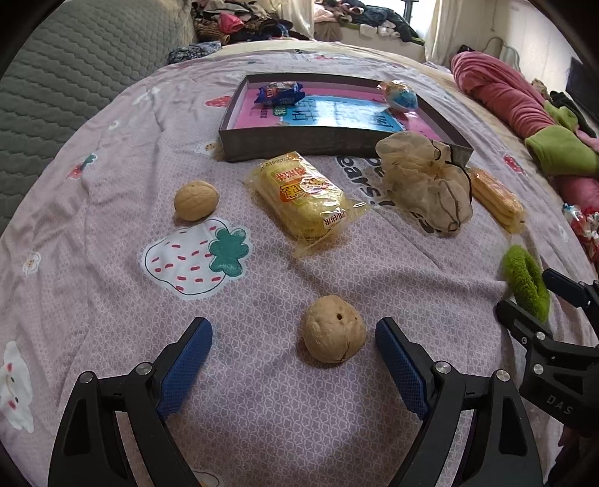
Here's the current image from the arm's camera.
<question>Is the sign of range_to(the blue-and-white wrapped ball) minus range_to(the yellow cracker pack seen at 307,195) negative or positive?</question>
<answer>positive</answer>
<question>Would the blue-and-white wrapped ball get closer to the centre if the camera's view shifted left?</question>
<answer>no</answer>
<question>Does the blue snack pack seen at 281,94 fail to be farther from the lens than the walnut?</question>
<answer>no</answer>
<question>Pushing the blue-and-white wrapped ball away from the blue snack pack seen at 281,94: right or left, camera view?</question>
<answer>right</answer>
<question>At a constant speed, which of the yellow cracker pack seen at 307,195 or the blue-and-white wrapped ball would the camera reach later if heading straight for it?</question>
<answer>the blue-and-white wrapped ball</answer>
